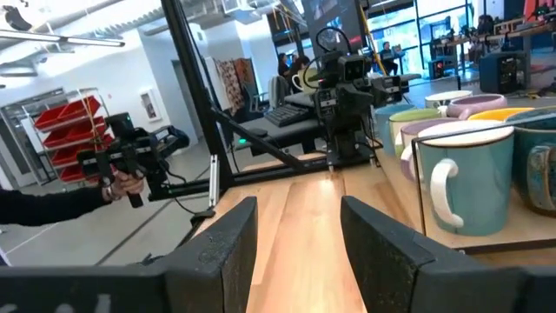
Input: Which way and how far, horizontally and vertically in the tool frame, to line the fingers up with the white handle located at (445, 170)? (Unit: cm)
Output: right 16.8 centimeters, down 6.0 centimeters
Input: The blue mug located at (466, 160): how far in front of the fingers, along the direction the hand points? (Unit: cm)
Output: 17.9 centimeters
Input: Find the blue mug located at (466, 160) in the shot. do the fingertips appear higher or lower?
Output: lower
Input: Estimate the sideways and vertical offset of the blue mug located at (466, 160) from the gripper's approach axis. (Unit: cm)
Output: right 18.8 centimeters, down 4.9 centimeters
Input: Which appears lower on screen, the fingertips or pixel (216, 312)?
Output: pixel (216, 312)
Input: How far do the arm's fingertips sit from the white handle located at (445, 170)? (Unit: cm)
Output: 25.2 centimeters
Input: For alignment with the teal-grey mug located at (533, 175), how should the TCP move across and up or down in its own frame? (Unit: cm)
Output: right 24.8 centimeters, down 5.8 centimeters
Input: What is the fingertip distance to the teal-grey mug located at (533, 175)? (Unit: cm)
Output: 30.1 centimeters
